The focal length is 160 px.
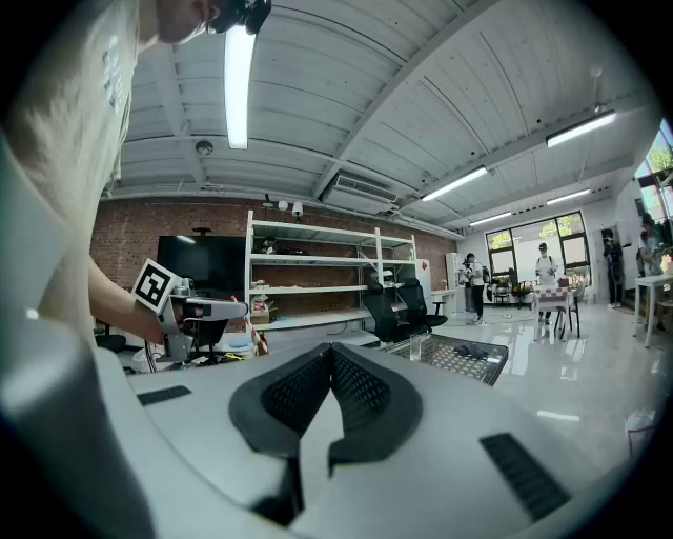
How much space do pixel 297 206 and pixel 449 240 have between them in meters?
5.554

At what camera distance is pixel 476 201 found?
117.79 inches

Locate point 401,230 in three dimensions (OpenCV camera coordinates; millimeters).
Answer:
(1656, -955, 3872)

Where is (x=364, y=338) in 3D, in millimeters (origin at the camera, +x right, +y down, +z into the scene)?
(450, 1167, 2450)

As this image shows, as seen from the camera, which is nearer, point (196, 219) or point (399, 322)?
point (196, 219)

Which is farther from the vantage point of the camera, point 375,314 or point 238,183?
point 238,183

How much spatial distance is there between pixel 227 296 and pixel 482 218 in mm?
6347

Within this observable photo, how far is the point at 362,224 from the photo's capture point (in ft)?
10.875

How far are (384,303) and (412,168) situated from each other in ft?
7.381

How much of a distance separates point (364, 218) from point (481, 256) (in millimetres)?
4693

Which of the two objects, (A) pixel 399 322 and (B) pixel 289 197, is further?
(A) pixel 399 322

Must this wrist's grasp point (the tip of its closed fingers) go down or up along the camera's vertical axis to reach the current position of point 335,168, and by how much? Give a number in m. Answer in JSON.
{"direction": "up", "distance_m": 1.455}

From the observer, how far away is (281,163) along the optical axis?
83.23 inches

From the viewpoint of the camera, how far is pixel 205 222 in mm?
2010

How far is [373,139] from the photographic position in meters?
1.724

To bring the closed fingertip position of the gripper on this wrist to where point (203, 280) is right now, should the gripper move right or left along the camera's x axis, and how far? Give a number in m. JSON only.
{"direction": "left", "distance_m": 1.681}

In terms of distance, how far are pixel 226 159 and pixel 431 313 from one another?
15.767 feet

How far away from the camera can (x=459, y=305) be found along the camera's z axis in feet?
13.399

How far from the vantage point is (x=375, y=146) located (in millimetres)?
1851

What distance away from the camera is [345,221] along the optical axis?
3140mm

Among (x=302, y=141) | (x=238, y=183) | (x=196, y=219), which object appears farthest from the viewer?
(x=238, y=183)

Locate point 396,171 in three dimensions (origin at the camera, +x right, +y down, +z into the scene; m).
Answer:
(1.016, -1.623, 2.355)

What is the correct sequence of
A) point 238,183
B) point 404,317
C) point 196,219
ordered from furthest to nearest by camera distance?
point 404,317
point 238,183
point 196,219

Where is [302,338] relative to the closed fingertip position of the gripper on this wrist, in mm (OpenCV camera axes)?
(-558, 1116, 2337)

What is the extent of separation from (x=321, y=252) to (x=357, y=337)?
160.0cm

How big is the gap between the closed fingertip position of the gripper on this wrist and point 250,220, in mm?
2046

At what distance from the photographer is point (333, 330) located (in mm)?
2698
